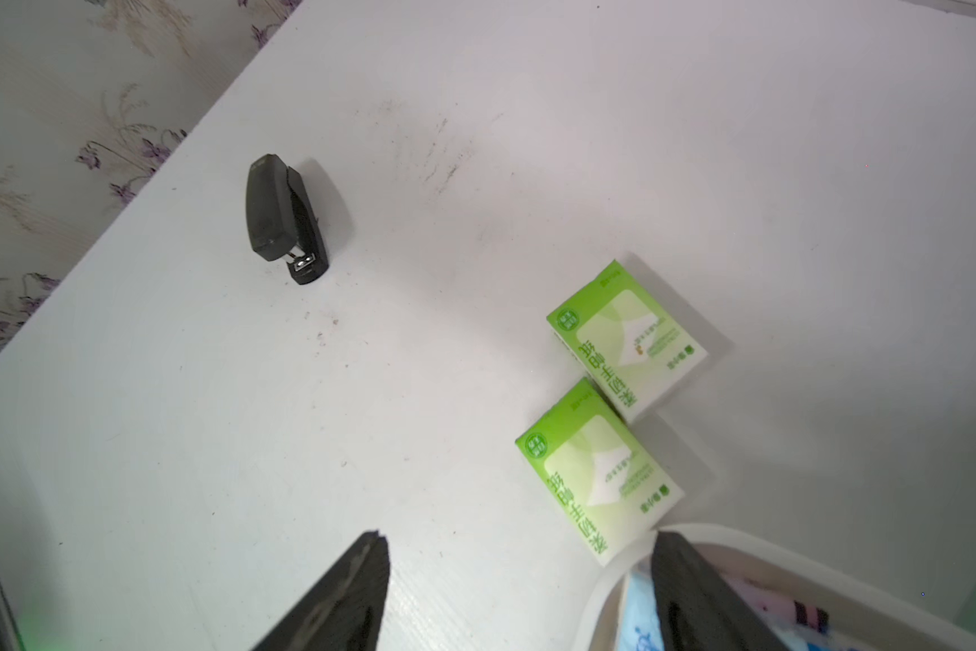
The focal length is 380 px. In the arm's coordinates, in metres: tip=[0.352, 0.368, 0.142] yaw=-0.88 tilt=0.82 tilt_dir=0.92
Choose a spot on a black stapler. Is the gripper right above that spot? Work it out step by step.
Black stapler: at (284, 220)
Going straight down, the gripper lands at: (561, 515)
Error right in the image ≈ -0.190 m
Error up in the image ≈ 0.178 m
Image right, in the arm's axes = (cos(yaw), sin(yaw)) = (cos(-0.88), sin(-0.88)) = (0.637, -0.771)
Image up, in the arm's axes = (-sin(yaw), cos(yaw)) = (0.771, 0.637)
Move = error right × image right + error up × image up = -0.190 × (0.637, -0.771) + 0.178 × (0.771, 0.637) = (0.016, 0.260) m
Target = tip + move = (0.352, 0.368) + (0.016, 0.260) = (0.368, 0.628) m
Length of the move = √(0.016² + 0.260²) = 0.260 m
Lined up (within 0.02 m)? 0.260 ≥ 0.02, so no
